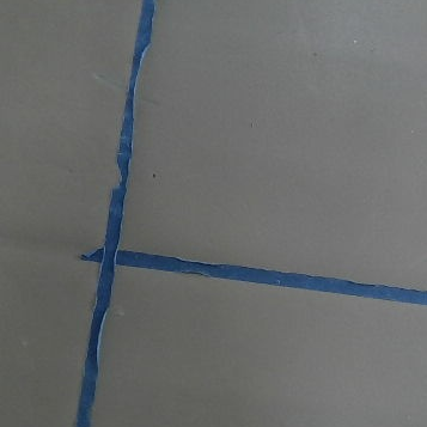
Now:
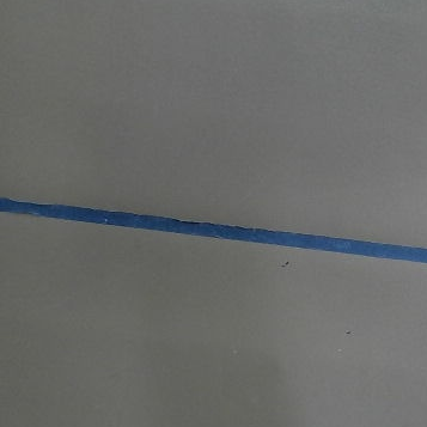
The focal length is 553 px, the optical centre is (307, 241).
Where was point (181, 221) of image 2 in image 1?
[355, 283]
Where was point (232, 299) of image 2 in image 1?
[406, 364]
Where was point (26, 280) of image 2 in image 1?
[193, 343]
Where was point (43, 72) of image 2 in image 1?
[215, 127]
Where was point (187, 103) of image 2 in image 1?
[363, 163]
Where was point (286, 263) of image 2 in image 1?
out of view
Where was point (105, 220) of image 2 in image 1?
[277, 281]
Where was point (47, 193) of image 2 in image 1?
[217, 252]
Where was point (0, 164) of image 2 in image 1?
[168, 221]
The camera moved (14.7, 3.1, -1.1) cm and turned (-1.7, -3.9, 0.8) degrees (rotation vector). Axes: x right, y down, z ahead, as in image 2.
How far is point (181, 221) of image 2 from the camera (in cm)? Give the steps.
In image 1: (355, 283)
Lens distortion: small
Corrected for the turn = (355, 283) rotated by (1.7, 3.9, -0.8) degrees = (394, 266)
Disparity in x = 394 - 181 = 213 px
Pixels from centre = 394 - 307 = 87 px
Depth = (focal length * move right - pixels from centre * move ahead) / disparity = (553 * 14.7 - 87 * (-1.1)) / 213 = (8129.1 - (-95.7)) / 213 = 8224.8 / 213 = 38.6 cm
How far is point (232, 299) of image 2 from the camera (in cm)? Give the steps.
In image 1: (406, 364)
Lens distortion: small
Corrected for the turn = (406, 364) rotated by (1.7, 3.9, -0.8) degrees = (446, 347)
Disparity in x = 446 - 232 = 214 px
Pixels from centre = 446 - 307 = 139 px
Depth = (focal length * move right - pixels from centre * move ahead) / disparity = (553 * 14.7 - 139 * (-1.1)) / 214 = (8129.1 - (-152.9)) / 214 = 8282 / 214 = 38.7 cm
